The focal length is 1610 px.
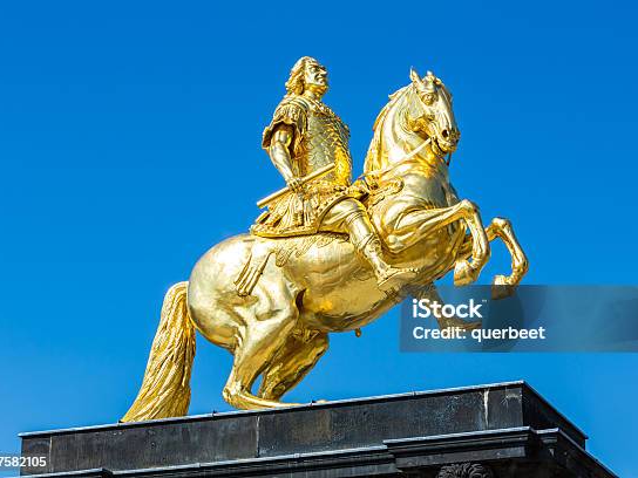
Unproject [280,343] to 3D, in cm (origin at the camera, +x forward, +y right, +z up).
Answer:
(1752, -41, -114)

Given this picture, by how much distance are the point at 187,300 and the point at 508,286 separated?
12.1 ft

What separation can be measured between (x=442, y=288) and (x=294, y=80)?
3245 mm

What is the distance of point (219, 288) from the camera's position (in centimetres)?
1784

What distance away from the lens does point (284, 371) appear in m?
18.2

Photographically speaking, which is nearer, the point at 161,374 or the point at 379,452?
the point at 379,452

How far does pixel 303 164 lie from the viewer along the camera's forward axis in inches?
733

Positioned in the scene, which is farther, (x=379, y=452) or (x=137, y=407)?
(x=137, y=407)

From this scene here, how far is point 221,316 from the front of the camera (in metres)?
17.8

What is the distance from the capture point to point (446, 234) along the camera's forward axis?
688 inches

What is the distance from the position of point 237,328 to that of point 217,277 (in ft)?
2.06

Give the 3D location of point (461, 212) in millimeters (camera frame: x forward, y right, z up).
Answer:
(17190, 1521, 282)

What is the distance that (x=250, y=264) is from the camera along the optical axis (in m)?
17.8

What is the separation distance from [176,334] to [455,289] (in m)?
3.28

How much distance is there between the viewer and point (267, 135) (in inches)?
738

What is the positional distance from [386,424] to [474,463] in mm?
1231

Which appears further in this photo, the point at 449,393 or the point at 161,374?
the point at 161,374

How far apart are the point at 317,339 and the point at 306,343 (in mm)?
150

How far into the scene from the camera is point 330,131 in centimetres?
1883

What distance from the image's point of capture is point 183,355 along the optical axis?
1852cm

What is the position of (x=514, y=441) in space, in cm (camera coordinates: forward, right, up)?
(1471, 178, -185)
